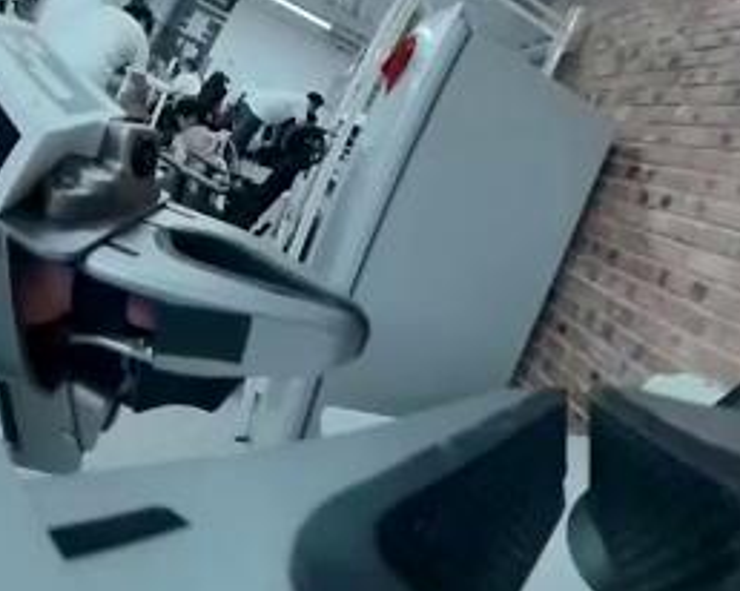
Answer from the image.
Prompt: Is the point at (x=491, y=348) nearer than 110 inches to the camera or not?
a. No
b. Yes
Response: b.

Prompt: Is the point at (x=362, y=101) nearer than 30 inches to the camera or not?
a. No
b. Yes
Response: a.

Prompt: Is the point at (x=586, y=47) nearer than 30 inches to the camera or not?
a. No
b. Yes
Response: a.

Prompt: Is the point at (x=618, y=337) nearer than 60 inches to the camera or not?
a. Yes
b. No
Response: a.

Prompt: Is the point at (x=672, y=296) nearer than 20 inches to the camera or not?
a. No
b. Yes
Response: a.

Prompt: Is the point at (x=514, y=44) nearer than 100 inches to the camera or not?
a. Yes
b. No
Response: a.

